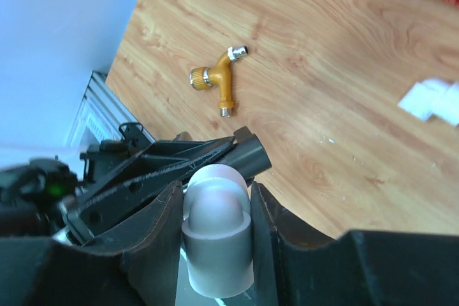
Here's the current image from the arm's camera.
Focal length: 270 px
> How far is the white fitting at (440, 99) from where the fingertips are, in centimetres?
27.6 centimeters.
